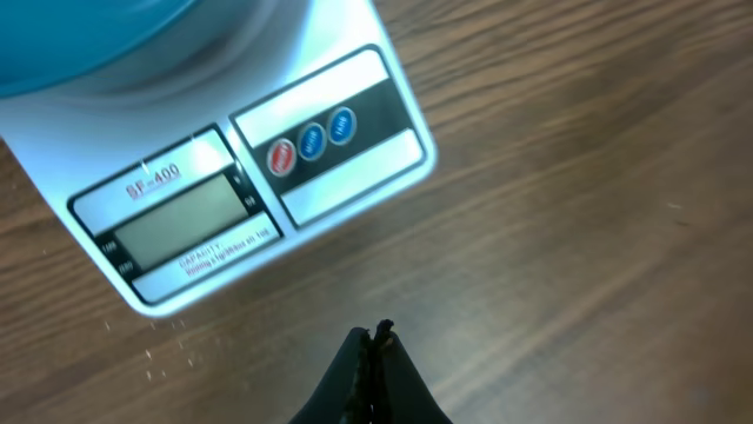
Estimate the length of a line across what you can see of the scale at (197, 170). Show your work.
Real size ≈ 15.0 cm
Edges: (60, 218), (401, 71)
Size in the image = √((401 - 60)² + (218 - 71)²) = 371 px
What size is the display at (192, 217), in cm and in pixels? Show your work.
Real size ≈ 5.0 cm
Edges: (129, 251), (236, 194)
Size in the image = √((236 - 129)² + (251 - 194)²) = 121 px
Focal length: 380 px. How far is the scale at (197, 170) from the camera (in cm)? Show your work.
Distance from the camera = focal length × real size / size in the image = 380 × 15.0 / 371 = 15.4 cm
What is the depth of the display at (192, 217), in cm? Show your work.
Distance from the camera = focal length × real size / size in the image = 380 × 5.0 / 121 = 15.7 cm
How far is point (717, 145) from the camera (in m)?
0.208
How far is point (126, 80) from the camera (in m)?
0.138
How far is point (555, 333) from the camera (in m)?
0.211
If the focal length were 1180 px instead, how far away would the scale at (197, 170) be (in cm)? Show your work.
Distance from the camera = focal length × real size / size in the image = 1180 × 15.0 / 371 = 47.7 cm
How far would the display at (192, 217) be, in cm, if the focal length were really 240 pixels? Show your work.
Distance from the camera = focal length × real size / size in the image = 240 × 5.0 / 121 = 9.9 cm
